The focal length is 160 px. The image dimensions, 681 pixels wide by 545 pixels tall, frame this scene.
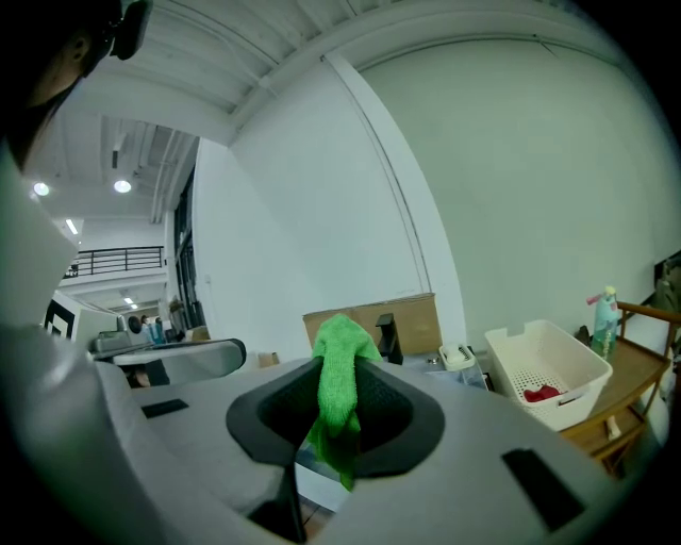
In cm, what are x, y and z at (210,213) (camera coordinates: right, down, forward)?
(-141.0, -66.8, 137.7)

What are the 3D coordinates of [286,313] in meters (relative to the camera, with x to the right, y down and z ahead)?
(-0.310, 0.217, 0.872)

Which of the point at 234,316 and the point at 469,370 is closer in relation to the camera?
the point at 469,370

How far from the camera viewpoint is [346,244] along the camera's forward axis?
0.678m

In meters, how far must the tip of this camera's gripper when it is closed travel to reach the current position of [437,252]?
0.526

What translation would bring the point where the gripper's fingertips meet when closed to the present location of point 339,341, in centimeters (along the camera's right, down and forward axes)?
(0.6, -0.7, 0.0)

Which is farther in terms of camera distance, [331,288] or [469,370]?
[331,288]

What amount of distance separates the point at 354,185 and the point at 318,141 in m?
0.385

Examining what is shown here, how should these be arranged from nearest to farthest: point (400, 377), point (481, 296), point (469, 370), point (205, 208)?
point (400, 377)
point (469, 370)
point (481, 296)
point (205, 208)

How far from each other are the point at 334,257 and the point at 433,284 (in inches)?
16.43

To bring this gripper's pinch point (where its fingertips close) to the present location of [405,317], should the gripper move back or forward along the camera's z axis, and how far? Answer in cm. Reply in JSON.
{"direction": "forward", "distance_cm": 43.7}

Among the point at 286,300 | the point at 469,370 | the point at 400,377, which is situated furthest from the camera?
the point at 286,300

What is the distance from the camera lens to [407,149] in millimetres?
495

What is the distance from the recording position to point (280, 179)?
84.5cm

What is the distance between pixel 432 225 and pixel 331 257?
430 mm

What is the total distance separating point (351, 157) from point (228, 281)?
1.299 meters

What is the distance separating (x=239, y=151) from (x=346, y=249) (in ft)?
4.716

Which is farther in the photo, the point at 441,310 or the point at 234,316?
the point at 234,316

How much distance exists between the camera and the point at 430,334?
50.3 centimetres

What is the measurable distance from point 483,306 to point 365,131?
969mm

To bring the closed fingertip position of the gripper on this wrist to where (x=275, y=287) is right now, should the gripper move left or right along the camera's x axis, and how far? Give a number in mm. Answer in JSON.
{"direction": "left", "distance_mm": 384}

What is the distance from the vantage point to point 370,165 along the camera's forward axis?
601 mm

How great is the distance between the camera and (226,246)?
1187 mm

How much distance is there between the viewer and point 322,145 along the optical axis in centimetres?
69.9

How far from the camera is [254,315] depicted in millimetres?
1029

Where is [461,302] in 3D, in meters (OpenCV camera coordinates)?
(0.408, 0.093, 0.465)

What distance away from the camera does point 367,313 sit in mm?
620
